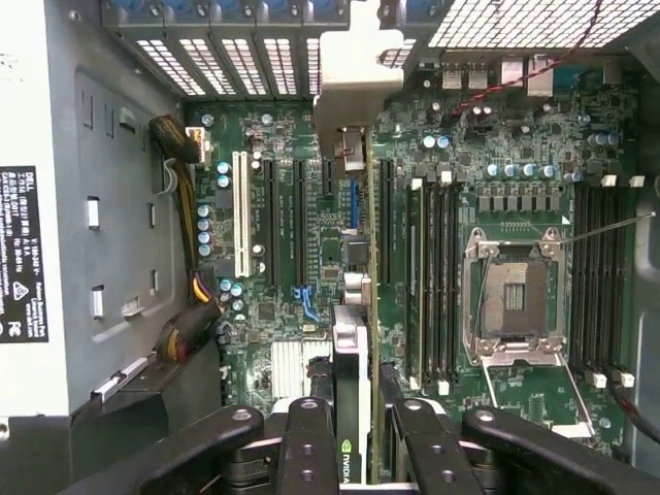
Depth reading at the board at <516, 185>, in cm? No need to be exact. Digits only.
29

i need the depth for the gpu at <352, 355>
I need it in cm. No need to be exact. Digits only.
13

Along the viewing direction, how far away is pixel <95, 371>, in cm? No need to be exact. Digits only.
17

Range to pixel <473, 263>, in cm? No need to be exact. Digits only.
29

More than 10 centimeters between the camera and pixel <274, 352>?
Yes

